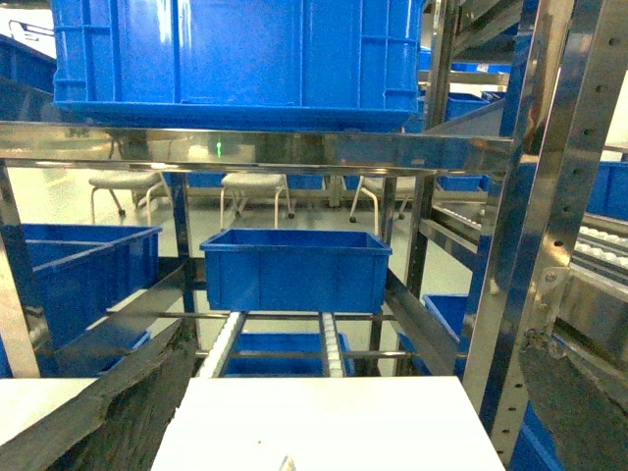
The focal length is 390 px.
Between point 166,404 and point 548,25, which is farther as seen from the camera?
point 548,25

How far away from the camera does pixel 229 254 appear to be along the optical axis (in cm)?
96.5

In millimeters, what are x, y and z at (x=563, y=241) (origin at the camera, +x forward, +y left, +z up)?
(536, -331, 0)

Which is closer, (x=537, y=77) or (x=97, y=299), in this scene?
(x=537, y=77)

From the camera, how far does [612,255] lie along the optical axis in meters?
0.771

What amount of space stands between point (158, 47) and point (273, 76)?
4.98 inches

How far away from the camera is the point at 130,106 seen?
1.391ft

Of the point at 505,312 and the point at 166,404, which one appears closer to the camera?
the point at 166,404

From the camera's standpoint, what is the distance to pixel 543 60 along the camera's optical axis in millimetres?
430

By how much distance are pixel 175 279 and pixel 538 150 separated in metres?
1.010

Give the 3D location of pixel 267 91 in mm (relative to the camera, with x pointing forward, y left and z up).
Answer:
(433, 60, 166)

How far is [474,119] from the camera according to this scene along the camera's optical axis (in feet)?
2.109

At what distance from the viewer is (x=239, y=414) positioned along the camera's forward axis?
0.503m

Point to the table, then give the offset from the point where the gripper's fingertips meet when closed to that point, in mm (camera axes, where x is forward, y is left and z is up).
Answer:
[324,423], offset (393, 5, -206)

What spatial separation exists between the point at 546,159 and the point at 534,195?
0.149 ft

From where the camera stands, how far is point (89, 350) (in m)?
0.705

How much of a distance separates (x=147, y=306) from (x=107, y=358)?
0.703 feet

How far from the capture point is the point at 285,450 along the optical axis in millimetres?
453
